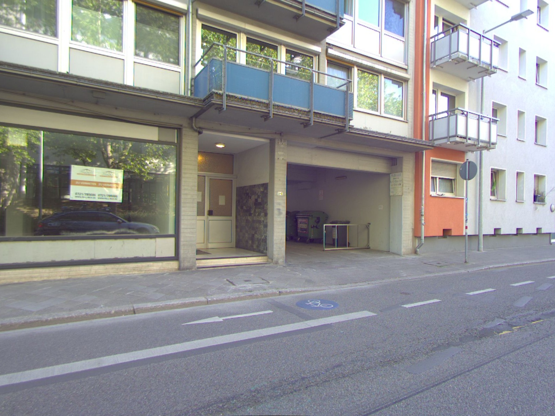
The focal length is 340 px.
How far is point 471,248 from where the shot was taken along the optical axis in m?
13.8

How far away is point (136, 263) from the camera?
7666mm

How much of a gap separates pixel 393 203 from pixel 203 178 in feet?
22.2

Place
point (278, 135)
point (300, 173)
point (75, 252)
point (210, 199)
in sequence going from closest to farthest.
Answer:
1. point (75, 252)
2. point (278, 135)
3. point (210, 199)
4. point (300, 173)

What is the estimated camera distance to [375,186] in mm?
13374

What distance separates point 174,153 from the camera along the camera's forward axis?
809cm

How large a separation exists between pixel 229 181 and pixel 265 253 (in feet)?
10.0

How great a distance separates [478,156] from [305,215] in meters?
7.44

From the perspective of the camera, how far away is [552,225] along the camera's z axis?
750 inches

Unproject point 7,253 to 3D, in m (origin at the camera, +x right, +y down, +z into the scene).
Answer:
(-5.21, 0.85, 6.51)

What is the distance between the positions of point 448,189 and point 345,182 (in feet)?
13.7

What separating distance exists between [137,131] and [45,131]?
5.93 ft

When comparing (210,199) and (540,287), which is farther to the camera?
(210,199)

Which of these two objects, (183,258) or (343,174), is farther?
(343,174)

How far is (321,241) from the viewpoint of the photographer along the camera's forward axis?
604 inches

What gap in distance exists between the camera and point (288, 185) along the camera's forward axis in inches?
735

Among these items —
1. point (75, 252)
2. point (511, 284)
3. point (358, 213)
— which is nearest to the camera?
point (75, 252)

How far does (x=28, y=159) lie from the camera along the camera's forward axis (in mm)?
11578

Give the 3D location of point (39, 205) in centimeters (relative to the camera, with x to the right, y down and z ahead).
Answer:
(-1230, -11, 1746)

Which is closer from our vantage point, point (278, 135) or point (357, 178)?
point (278, 135)

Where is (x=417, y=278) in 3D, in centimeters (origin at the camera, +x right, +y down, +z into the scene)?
(343, 165, 842)

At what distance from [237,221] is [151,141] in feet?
13.7

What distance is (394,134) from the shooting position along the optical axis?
1063cm
